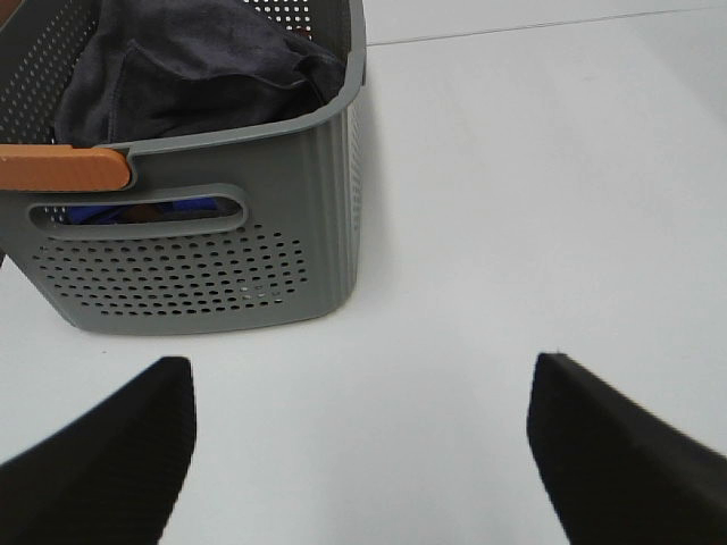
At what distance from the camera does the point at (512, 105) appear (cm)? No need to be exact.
Approximately 60 cm.
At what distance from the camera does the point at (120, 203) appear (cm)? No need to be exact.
Approximately 30 cm.
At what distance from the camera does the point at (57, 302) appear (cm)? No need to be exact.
Approximately 39 cm.
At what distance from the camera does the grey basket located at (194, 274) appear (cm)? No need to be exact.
Approximately 36 cm.
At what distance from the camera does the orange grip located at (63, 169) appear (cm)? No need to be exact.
Approximately 28 cm.
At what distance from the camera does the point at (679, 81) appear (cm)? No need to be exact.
Approximately 62 cm.
